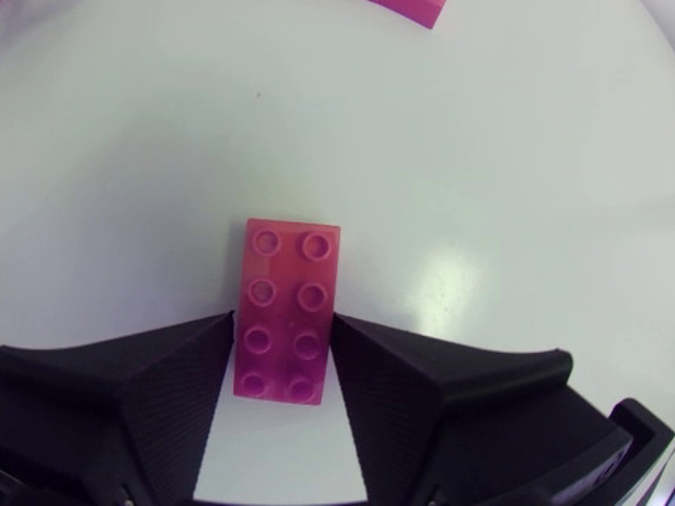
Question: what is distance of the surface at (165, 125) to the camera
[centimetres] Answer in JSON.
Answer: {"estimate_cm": 11.8}

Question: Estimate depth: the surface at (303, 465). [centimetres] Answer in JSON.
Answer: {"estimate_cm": 12.1}

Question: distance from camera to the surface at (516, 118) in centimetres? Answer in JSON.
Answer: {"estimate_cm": 13.6}

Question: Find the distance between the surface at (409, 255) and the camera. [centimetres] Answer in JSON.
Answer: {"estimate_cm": 12.8}

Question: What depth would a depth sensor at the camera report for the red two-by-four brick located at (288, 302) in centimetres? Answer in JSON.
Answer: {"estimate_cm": 13.1}

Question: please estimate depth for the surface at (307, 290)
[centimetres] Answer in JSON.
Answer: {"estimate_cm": 13.2}

